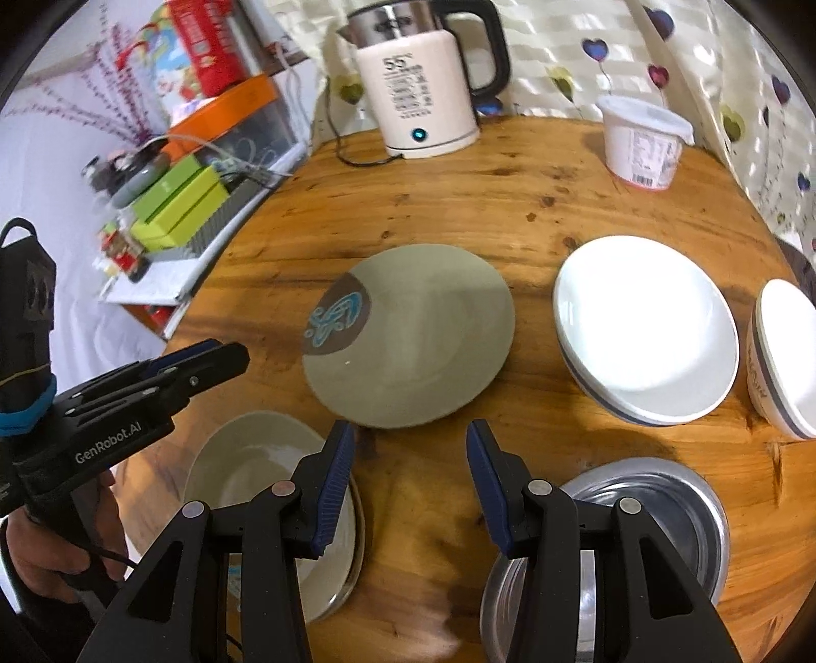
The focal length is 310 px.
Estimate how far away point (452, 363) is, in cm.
19.4
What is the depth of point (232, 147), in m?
0.48
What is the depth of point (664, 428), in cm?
13.9
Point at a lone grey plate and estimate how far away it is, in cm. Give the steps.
Location: (408, 336)
Endpoints: (303, 371), (513, 301)
Apparent size = √((513 - 303)² + (371 - 301)²) = 221 px
Actual size ≈ 15.0 cm
Depth = focal length × actual size / apparent size = 310 × 15.0 / 221 = 21.0 cm
